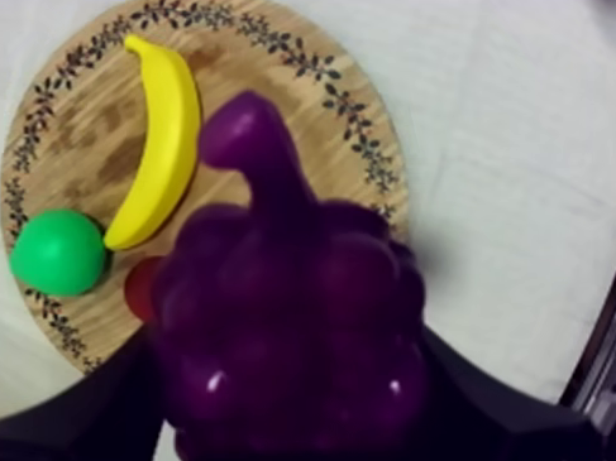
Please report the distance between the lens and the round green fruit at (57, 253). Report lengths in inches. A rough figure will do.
12 inches

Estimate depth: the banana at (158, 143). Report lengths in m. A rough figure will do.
0.31 meters

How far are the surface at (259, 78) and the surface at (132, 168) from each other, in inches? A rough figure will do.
5 inches

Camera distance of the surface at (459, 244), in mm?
335 millimeters

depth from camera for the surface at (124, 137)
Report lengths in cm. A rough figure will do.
35 centimeters

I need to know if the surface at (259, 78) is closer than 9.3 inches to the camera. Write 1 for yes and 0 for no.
0

